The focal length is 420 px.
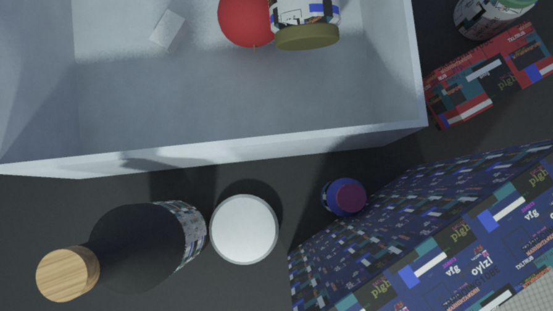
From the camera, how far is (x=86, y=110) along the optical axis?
21.88 inches

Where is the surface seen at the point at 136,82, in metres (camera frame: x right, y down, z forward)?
(-0.185, -0.096, 0.558)

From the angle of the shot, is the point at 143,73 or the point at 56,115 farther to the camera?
the point at 143,73

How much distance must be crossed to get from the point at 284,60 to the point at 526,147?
33.8 centimetres

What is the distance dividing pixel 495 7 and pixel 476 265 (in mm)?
352

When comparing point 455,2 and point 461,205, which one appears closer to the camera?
point 461,205

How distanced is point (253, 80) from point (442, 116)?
243mm

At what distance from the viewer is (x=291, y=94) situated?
555mm

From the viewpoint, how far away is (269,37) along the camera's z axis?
51.3 cm

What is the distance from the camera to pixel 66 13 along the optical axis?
0.55 meters

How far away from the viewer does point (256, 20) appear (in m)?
0.49

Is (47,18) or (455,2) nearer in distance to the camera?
(47,18)

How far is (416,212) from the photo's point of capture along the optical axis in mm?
313

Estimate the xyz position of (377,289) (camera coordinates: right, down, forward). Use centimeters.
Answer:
(5.7, 7.6, 24.0)

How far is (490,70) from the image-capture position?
478 millimetres

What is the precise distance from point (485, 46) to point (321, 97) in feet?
0.66

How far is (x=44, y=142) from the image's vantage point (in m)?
0.47
